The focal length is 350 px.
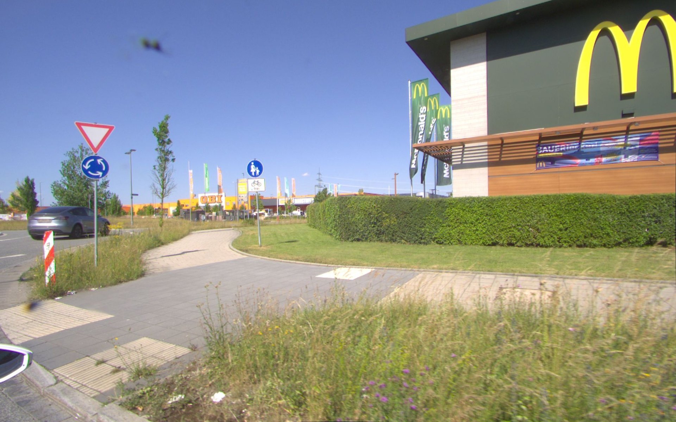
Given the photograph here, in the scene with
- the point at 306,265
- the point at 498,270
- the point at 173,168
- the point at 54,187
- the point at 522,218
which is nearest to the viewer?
the point at 498,270

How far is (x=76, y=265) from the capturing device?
7789mm

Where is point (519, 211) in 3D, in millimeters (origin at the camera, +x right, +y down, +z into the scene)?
(5089, -173, 9721)

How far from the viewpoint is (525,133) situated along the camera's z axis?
14.0 metres

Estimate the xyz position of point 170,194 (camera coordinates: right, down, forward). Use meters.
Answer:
(-9.46, -1.23, 19.54)

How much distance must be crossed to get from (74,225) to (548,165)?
72.3 ft

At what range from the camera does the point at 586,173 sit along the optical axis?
13859 mm

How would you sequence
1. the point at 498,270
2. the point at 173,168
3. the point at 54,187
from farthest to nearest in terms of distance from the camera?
the point at 54,187 > the point at 173,168 > the point at 498,270

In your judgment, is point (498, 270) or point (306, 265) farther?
point (306, 265)

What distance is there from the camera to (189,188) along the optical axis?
178ft

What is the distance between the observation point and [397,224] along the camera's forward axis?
11901 mm

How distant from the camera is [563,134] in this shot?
14.2 meters

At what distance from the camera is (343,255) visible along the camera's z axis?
372 inches

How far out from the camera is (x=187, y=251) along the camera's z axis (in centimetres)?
1164

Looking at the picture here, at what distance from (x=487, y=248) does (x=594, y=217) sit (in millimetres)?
2661

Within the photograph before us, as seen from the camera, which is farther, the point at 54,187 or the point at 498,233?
the point at 54,187

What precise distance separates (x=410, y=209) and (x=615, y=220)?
537 centimetres

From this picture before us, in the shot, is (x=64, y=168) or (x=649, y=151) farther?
(x=64, y=168)

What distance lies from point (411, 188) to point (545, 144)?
435 inches

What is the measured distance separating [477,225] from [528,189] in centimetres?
623

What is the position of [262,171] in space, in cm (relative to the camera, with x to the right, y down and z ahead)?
(-259, -152, 1172)

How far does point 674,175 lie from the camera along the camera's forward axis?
41.1 feet

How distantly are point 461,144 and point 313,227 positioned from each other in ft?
35.4
